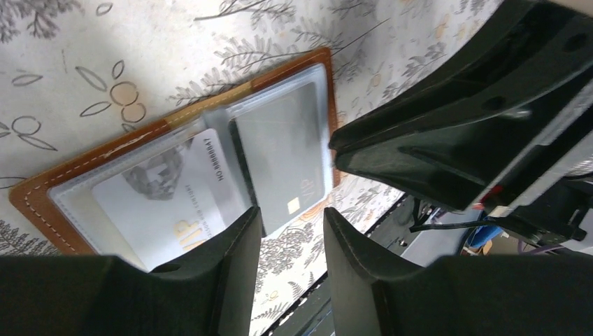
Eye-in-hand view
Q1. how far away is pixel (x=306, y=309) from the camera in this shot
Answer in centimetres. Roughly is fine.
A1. 30 cm

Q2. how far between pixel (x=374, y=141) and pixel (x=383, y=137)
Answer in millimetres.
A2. 5 mm

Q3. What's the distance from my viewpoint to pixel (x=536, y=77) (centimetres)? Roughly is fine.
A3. 12 cm

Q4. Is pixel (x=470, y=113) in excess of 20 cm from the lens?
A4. no

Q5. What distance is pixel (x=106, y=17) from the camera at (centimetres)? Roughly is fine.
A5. 10 cm

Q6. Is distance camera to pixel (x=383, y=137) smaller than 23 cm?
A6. yes

